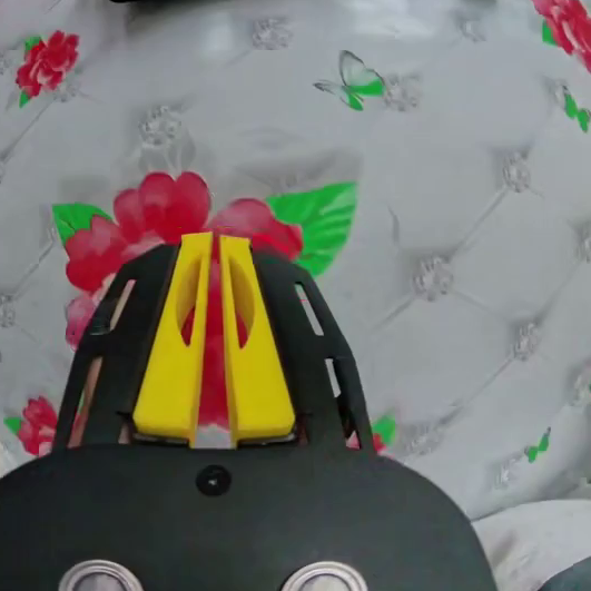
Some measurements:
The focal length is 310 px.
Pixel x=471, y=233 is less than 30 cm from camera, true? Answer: yes
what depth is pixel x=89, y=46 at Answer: 15.6 cm
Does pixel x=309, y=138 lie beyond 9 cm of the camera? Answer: yes
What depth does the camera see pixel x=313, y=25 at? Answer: 16.7 cm
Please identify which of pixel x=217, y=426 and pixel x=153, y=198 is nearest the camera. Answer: pixel x=153, y=198
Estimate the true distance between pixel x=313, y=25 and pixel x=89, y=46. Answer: 17.9 cm
